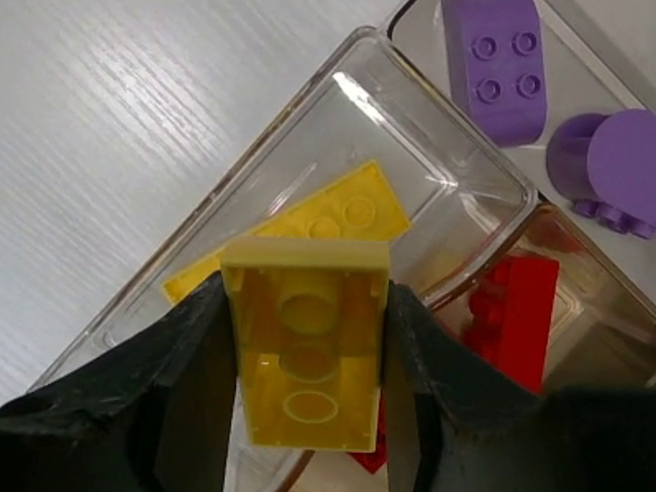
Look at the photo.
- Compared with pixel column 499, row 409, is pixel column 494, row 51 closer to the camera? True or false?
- False.
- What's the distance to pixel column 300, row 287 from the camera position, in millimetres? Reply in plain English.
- Seen from the camera, pixel column 300, row 287 lies at a depth of 127 millimetres.
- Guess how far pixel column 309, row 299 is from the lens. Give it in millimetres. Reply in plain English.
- The distance between the camera and pixel column 309, row 299 comes out to 130 millimetres.
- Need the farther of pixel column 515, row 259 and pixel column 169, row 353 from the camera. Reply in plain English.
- Of pixel column 515, row 259 and pixel column 169, row 353, the one with the larger depth is pixel column 515, row 259.
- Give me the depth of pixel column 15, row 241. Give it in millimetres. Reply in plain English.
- The camera is separated from pixel column 15, row 241 by 254 millimetres.
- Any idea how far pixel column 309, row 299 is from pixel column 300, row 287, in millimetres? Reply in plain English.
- The vector from pixel column 309, row 299 to pixel column 300, row 287 has a length of 4 millimetres.
